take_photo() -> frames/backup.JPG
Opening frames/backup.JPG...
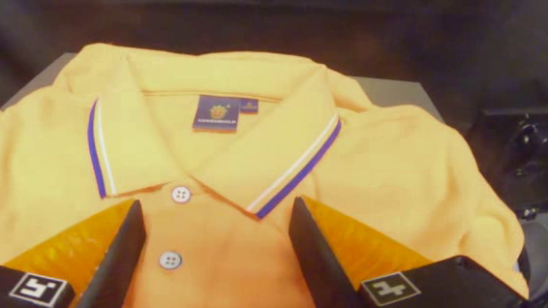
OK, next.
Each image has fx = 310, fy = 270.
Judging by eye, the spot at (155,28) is 53.1 cm from the camera.
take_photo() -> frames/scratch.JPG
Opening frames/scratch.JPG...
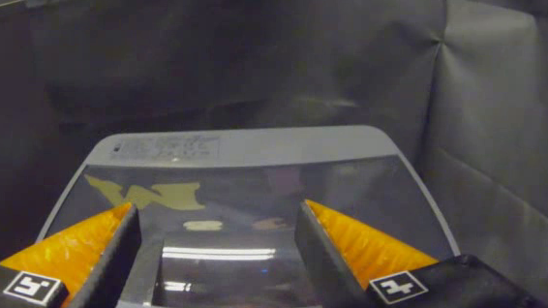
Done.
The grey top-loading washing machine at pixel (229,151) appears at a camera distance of 33.3 cm.
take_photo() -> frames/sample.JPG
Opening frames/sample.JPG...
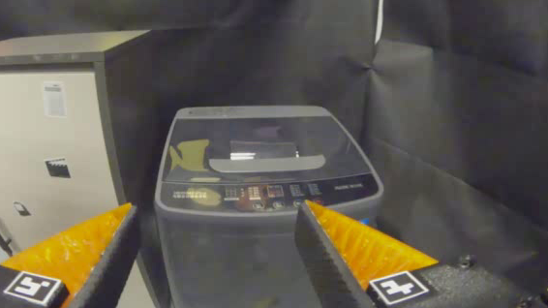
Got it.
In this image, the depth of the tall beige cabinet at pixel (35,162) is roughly 41.6 cm.
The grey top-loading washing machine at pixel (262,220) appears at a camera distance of 47.0 cm.
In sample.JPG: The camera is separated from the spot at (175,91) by 102.9 cm.
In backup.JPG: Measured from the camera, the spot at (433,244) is 14.2 cm away.
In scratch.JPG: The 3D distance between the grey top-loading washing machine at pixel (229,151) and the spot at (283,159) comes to 5.8 cm.
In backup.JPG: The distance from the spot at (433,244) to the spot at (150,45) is 62.0 cm.
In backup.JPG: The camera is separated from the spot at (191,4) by 49.6 cm.
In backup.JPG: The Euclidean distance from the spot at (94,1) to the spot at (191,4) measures 20.2 cm.
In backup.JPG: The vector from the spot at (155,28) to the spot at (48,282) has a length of 59.3 cm.
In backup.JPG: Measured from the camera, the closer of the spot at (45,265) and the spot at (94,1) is the spot at (45,265).
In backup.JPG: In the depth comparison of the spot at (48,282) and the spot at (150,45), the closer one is the spot at (48,282).
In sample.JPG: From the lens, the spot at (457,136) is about 80.2 cm away.
